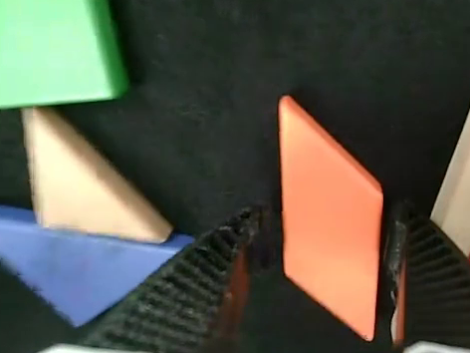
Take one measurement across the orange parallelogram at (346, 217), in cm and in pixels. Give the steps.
Real span ≈ 2.6 cm
Edges: (282, 219), (382, 216)
Span in pixels = √((382 - 282)² + (219 - 216)²) = 100 px
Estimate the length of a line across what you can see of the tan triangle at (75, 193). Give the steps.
Real span ≈ 2.7 cm
Edges: (43, 226), (108, 160)
Span in pixels = √((108 - 43)² + (226 - 160)²) = 93 px
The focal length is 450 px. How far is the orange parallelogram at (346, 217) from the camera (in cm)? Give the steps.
Distance = focal length · real span / span in pixels = 450 · 2.6 / 100 = 11.7 cm
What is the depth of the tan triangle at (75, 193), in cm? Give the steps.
Distance = focal length · real span / span in pixels = 450 · 2.7 / 93 = 13.1 cm
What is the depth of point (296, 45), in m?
0.105
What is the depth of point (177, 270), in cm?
10.1
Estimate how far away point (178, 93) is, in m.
0.112
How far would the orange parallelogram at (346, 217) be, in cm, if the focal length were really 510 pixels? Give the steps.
Distance = focal length · real span / span in pixels = 510 · 2.6 / 100 = 13.3 cm
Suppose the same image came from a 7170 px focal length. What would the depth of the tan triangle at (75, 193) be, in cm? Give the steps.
Distance = focal length · real span / span in pixels = 7170 · 2.7 / 93 = 208.2 cm
